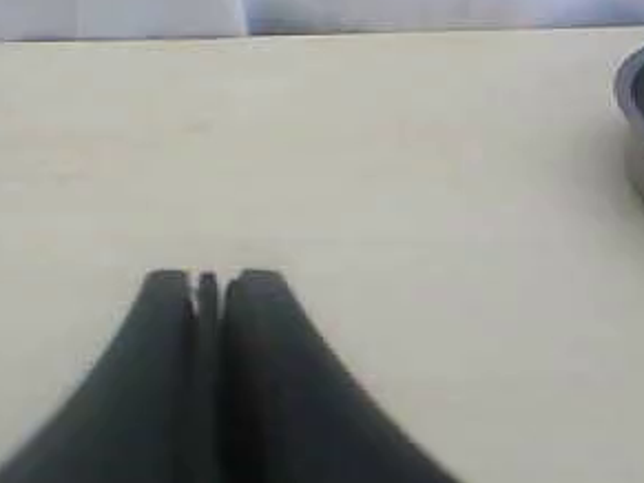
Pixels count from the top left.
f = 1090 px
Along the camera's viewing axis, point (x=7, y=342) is 44 cm out.
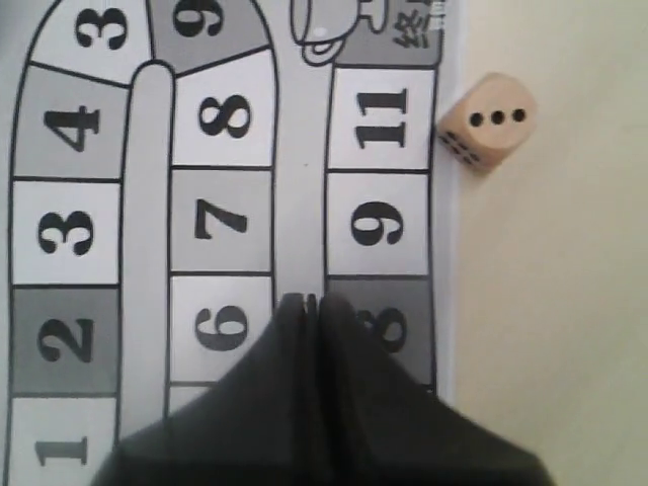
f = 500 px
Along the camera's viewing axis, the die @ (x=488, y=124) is 19 cm out.
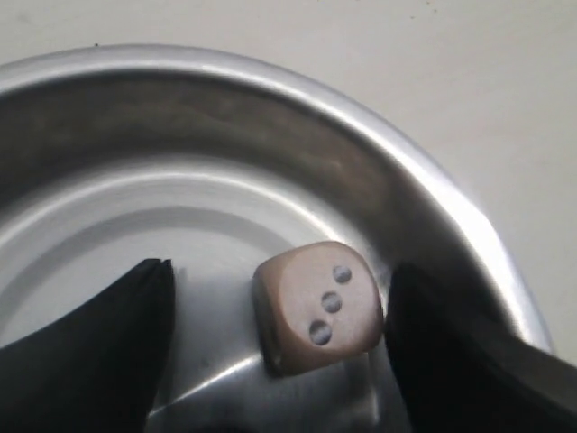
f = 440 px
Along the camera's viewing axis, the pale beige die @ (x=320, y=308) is 11 cm out.
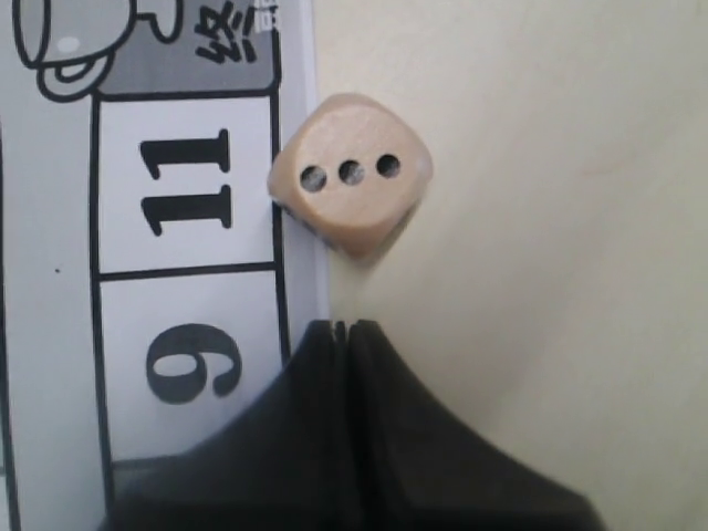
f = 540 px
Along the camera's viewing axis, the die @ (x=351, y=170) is 11 cm out.
